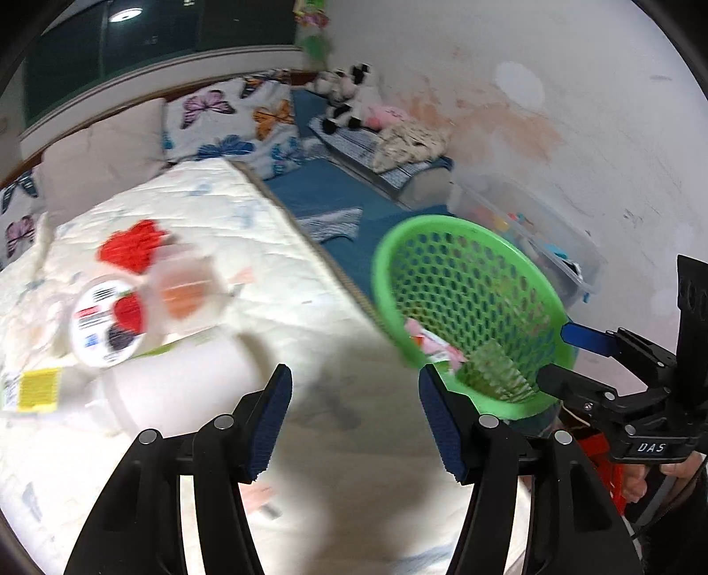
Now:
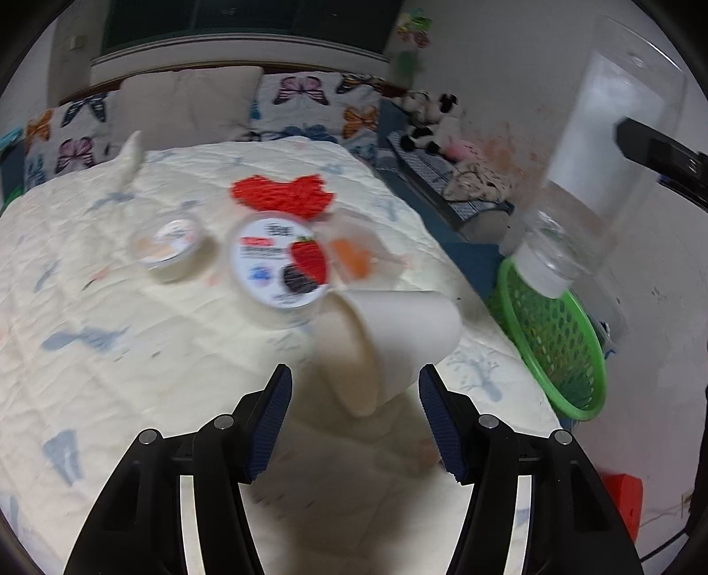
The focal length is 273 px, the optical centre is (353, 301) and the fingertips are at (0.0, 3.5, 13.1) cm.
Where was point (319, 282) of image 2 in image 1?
[135, 334]
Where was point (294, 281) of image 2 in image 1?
[115, 340]
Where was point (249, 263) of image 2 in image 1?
[84, 333]
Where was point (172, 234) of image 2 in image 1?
[52, 318]
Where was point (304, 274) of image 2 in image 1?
[123, 330]
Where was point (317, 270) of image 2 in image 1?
[134, 322]
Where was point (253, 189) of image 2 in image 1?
[106, 250]
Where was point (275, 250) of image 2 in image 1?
[101, 315]
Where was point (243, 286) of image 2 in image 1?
[82, 354]
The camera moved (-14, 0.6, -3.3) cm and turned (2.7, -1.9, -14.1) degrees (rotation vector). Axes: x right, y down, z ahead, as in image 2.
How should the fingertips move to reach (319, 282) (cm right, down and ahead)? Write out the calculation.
In image 1: (135, 334)
Lens distortion: too large to triangulate
Depth ≈ 19.9 cm
Right of the camera = (x - centre x) × depth / focal length = (319 - 353) × 19.9 / 273 = -2.5 cm
Down from the camera = (y - centre y) × depth / focal length = (282 - 301) × 19.9 / 273 = -1.4 cm
Offset = (right, down, depth) - fingertips = (-2.5, -1.4, 19.9) - (0.0, 3.5, 13.1) = (-2.5, -4.9, 6.8) cm
Is that point where the fingertips would close? no
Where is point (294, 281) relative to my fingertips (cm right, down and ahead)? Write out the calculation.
In image 1: (115, 340)
Lens distortion: too large to triangulate
Depth ≈ 18.7 cm
Right of the camera = (x - centre x) × depth / focal length = (294 - 353) × 18.7 / 273 = -4.0 cm
Down from the camera = (y - centre y) × depth / focal length = (281 - 301) × 18.7 / 273 = -1.4 cm
Offset = (right, down, depth) - fingertips = (-4.0, -1.4, 18.7) - (0.0, 3.5, 13.1) = (-4.0, -4.9, 5.6) cm
Is that point where the fingertips would close? no
